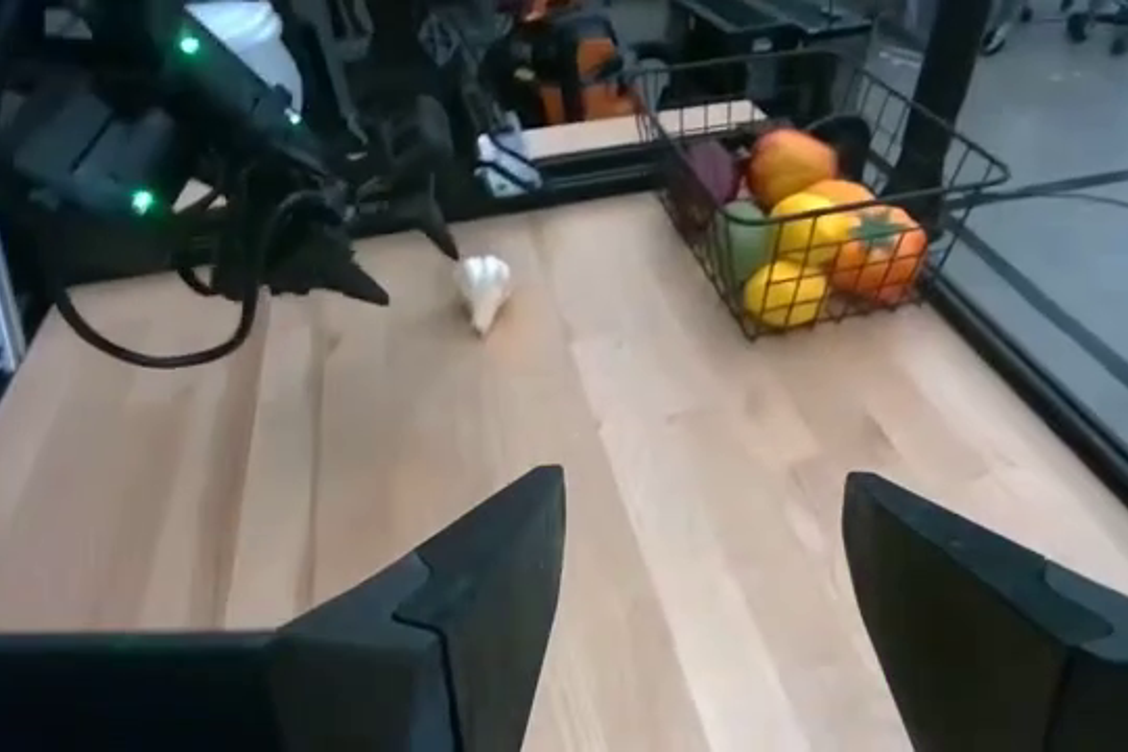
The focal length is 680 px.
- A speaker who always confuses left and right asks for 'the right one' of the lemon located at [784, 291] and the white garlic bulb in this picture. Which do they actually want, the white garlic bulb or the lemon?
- The white garlic bulb
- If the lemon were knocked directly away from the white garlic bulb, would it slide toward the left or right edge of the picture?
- Right
